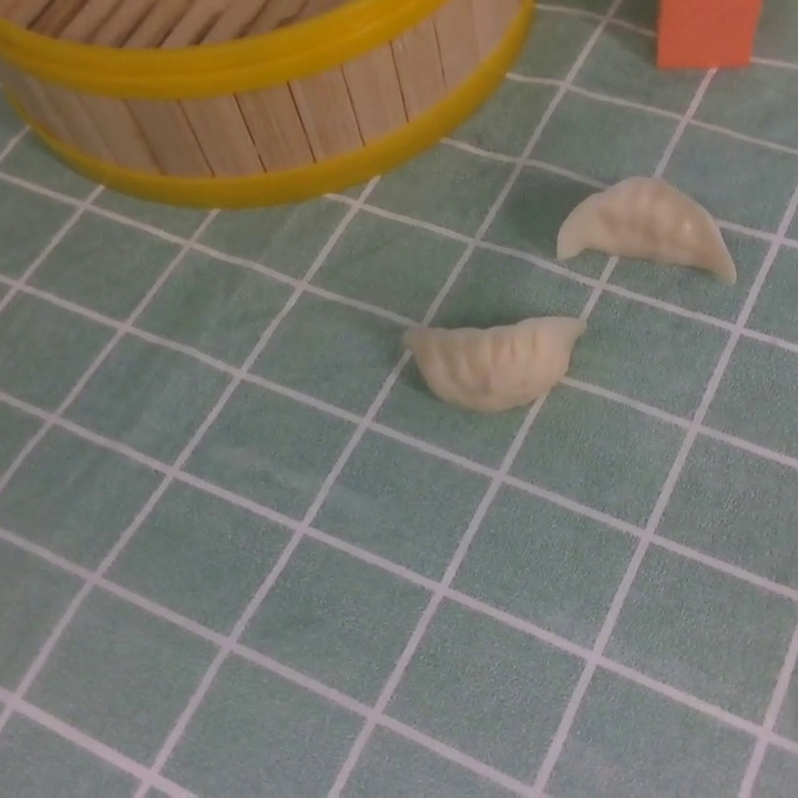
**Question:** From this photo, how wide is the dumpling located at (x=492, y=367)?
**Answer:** 1.1 in

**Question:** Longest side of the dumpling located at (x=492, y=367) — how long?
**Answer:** 1.8 in

